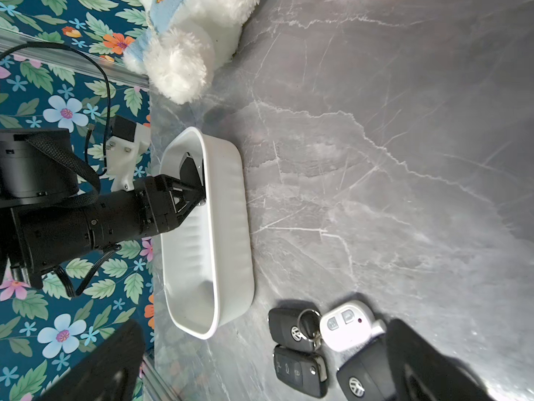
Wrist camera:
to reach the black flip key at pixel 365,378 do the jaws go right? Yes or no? yes
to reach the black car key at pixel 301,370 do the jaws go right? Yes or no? yes
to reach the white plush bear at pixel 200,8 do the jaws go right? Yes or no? no
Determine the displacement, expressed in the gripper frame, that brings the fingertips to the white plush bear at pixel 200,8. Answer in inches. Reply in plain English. In the end effector's own frame, reaching the white plush bear at pixel 200,8 takes a move of 2.6 in to the left, 5.4 in up and 11.4 in forward.
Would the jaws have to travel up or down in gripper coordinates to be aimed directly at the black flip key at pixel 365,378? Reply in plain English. To aim directly at the black flip key at pixel 365,378, the end effector must shift, in its own frame, down.
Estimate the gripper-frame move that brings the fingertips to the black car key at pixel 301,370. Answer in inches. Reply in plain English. The TCP reaches the black car key at pixel 301,370 after a tool-frame translation of 1.7 in to the right, 6.4 in down and 3.2 in forward.
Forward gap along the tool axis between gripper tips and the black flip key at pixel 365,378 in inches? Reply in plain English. The black flip key at pixel 365,378 lies ahead of the gripper tips, along the gripper axis, by 2.0 in.
